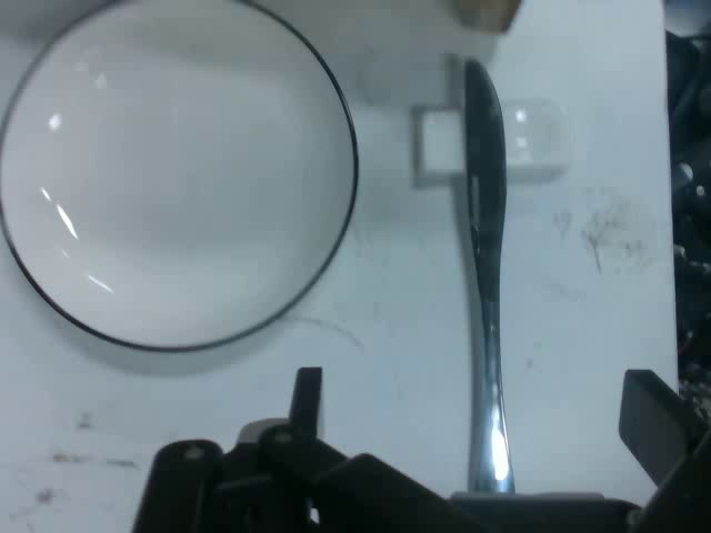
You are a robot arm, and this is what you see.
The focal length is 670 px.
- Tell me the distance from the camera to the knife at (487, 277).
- 33 cm
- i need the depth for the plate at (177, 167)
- 35 cm
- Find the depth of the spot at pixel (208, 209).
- 35 cm
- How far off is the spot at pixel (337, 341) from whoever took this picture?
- 34 cm
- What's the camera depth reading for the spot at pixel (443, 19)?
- 34 cm
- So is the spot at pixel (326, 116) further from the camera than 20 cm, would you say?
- yes
